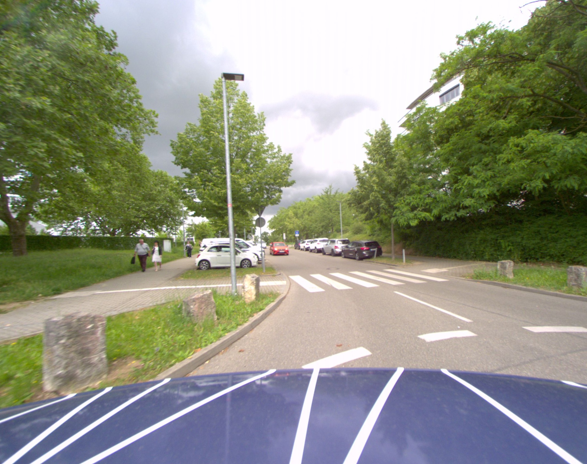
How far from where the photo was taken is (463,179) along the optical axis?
1073 cm

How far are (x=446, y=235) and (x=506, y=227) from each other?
3885 millimetres

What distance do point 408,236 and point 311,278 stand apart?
11495 mm

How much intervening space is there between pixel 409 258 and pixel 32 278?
63.4 ft

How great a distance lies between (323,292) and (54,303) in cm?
789

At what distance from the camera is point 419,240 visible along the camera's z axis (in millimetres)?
17674

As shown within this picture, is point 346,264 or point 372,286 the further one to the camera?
point 346,264

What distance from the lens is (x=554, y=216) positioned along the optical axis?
35.2 ft

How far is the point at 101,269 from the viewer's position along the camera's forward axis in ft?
45.8

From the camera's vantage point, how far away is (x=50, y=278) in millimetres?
11033

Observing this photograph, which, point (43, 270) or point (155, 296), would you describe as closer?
point (155, 296)

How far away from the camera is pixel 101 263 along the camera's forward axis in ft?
51.6

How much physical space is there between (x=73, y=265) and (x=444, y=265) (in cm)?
1909

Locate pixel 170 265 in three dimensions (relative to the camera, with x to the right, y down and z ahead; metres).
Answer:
(-8.39, 2.39, 18.13)

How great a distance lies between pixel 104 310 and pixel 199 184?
658cm

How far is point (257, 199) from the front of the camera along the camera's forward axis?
37.3 ft

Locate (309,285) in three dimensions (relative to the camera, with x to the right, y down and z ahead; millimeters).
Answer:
(683, 2072, 9489)

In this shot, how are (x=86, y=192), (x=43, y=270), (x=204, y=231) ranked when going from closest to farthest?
(x=43, y=270) → (x=86, y=192) → (x=204, y=231)

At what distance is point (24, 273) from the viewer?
37.7 ft

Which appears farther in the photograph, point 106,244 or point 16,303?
point 106,244

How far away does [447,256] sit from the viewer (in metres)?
14.5

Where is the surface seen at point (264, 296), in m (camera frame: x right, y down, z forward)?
(-0.77, 1.84, 7.08)

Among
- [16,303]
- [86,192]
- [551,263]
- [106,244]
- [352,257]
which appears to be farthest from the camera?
[106,244]
